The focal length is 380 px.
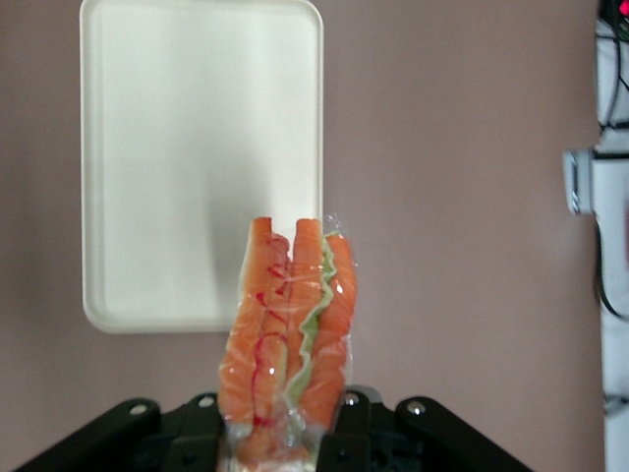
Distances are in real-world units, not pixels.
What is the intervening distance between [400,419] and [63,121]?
1.563ft

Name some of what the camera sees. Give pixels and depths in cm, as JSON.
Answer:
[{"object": "sandwich", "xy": [291, 333], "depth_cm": 13.1}]

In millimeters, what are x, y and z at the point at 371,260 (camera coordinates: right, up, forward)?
(64, -29, 460)

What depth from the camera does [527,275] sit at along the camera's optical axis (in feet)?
1.57

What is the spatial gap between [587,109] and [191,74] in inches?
19.44

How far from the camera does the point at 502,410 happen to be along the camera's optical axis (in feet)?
1.58

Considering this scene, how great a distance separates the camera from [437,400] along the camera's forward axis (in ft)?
1.55

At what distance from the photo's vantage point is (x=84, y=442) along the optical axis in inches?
3.58

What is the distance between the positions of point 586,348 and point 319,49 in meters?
0.51

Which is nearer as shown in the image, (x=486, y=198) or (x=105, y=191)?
(x=105, y=191)

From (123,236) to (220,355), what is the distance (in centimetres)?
17.7

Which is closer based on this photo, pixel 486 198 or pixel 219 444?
pixel 219 444

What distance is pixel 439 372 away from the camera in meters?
0.47

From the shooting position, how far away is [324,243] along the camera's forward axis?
0.534 ft

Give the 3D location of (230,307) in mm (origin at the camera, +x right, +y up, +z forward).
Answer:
(-103, -83, 442)

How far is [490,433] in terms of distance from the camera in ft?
1.58

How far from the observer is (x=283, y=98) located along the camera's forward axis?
17.42 inches
